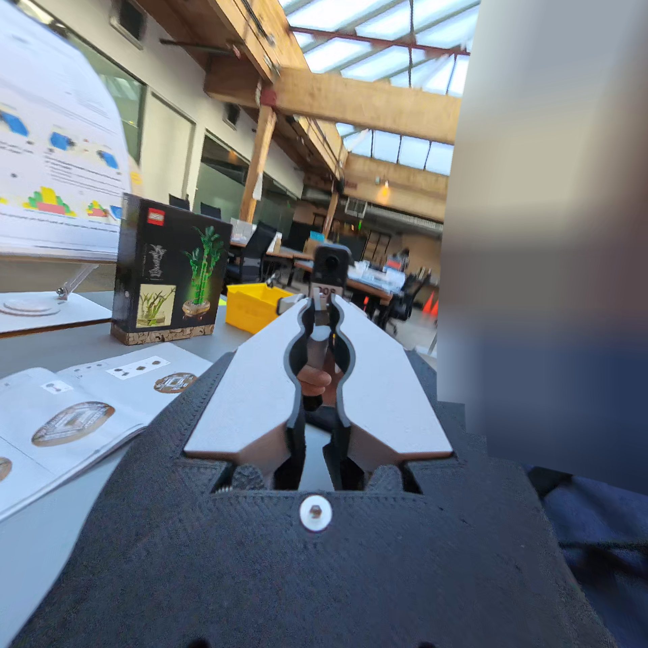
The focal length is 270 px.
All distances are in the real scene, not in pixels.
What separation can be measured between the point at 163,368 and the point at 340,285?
35.1 centimetres

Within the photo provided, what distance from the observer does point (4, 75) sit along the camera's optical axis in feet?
1.287

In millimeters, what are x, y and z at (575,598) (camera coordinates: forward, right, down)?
(44, 40, 44)

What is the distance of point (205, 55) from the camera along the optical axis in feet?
14.474

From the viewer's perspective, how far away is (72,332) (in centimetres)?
48.7

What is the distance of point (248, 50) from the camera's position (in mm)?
3673

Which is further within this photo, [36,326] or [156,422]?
[36,326]

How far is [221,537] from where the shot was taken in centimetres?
4.7

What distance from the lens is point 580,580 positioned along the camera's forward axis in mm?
146

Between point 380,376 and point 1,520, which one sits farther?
point 1,520

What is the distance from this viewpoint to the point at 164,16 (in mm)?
3705

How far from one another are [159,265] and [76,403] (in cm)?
26.5

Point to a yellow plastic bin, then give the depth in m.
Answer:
[252, 308], 0.723 m

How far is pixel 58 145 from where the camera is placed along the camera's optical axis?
451 mm

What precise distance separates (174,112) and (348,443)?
20.003ft

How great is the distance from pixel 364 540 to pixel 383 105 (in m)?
5.143

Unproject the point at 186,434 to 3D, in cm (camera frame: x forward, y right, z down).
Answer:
(6.8, -3.5, 2.8)

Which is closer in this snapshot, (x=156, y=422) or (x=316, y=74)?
(x=156, y=422)

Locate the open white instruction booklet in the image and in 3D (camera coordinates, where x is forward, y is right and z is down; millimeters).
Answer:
[87, 403], at (328, -285, 96)
